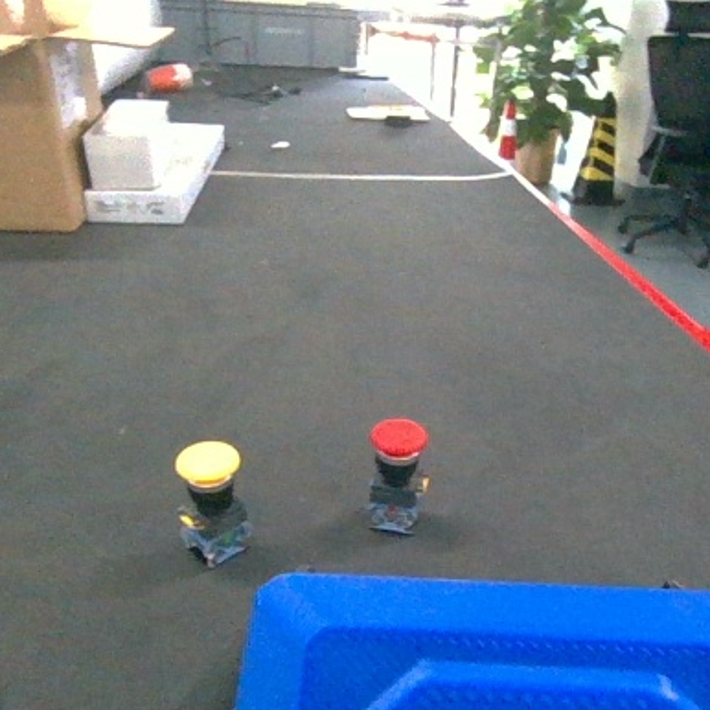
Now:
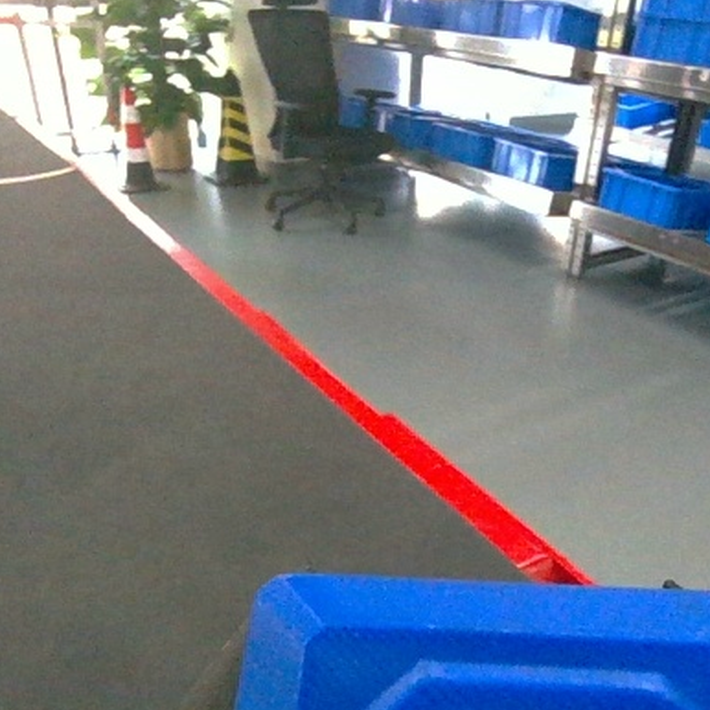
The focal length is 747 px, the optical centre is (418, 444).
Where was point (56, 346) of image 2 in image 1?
[524, 326]
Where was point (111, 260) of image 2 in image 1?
[556, 258]
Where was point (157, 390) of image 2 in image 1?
[621, 381]
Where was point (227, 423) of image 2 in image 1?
[691, 424]
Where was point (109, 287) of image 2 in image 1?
[560, 282]
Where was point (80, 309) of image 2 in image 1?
[538, 298]
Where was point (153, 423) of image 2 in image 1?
[623, 410]
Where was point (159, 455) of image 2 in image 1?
[634, 438]
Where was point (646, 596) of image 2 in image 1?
on the gripper
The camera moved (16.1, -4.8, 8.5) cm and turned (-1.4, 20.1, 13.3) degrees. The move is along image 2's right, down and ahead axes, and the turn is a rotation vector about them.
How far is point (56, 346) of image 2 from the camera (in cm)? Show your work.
Match in image 1: (524, 326)
Lens distortion: small
Corrected for the turn = (524, 326) rotated by (1.4, -20.1, -13.3) degrees = (228, 314)
Parallax in x = 228 - 56 = 172 px
Pixels from centre = 228 - 418 = -190 px
Depth = (focal length · move right - pixels from centre · move ahead) / parallax = (747 · 16.1 - (-190) · 8.5) / 172 = (12026.7 - (-1615)) / 172 = 13641.7 / 172 = 79.3 cm
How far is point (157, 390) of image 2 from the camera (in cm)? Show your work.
Match in image 1: (621, 381)
Lens distortion: small
Corrected for the turn = (621, 381) rotated by (1.4, -20.1, -13.3) degrees = (335, 351)
Parallax in x = 335 - 157 = 178 px
Pixels from centre = 335 - 418 = -83 px
Depth = (focal length · move right - pixels from centre · move ahead) / parallax = (747 · 16.1 - (-83) · 8.5) / 178 = (12026.7 - (-705.5)) / 178 = 12732.2 / 178 = 71.5 cm
